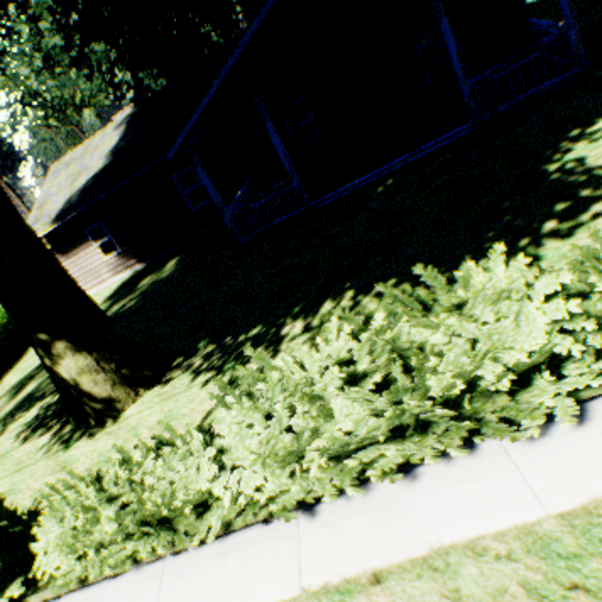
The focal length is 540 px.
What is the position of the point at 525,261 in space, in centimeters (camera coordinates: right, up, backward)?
(209, 31, -567)

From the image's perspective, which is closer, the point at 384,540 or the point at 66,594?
the point at 384,540

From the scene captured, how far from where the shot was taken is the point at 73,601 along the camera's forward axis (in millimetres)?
6073

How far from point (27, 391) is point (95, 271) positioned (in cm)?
981

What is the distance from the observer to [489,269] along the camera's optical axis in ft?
21.1

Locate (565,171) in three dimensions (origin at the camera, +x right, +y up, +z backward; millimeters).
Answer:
(4585, 2140, -10928)

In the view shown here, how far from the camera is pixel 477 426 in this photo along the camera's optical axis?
530 centimetres

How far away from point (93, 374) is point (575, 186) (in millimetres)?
9393

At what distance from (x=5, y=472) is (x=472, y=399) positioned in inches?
411

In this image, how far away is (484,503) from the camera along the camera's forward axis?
493 cm

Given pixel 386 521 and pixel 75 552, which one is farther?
pixel 75 552

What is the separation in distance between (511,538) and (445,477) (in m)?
0.98

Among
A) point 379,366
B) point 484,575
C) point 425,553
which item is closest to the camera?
point 484,575

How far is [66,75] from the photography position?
33.8 meters

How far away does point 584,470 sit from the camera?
483 cm

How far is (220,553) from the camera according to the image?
5.74 meters

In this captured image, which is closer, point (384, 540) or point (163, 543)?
point (384, 540)

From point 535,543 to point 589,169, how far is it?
7910mm

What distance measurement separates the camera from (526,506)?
4725 millimetres

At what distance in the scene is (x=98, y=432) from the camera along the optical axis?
10661mm

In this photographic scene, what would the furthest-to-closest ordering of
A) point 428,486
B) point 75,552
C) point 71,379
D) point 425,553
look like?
point 71,379 > point 75,552 > point 428,486 > point 425,553

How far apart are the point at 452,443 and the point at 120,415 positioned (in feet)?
25.2

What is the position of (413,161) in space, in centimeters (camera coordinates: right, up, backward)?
(300, 372, -1671)
